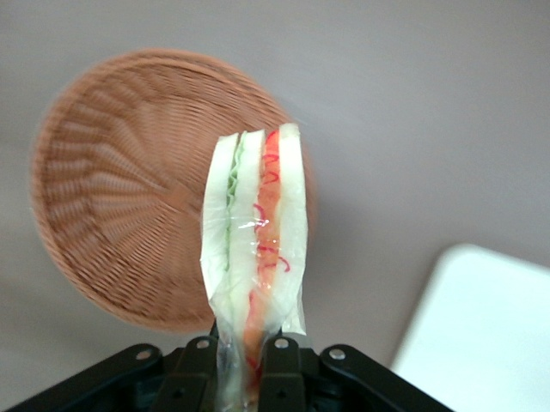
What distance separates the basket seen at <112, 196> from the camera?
15.1 inches
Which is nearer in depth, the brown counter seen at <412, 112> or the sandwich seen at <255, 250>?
The sandwich
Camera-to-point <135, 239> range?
15.3 inches
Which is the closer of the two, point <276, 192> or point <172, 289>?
Point <276, 192>
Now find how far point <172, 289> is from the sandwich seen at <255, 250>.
11.4 inches
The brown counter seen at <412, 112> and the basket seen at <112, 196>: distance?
13.8 inches
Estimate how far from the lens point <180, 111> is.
14.1 inches
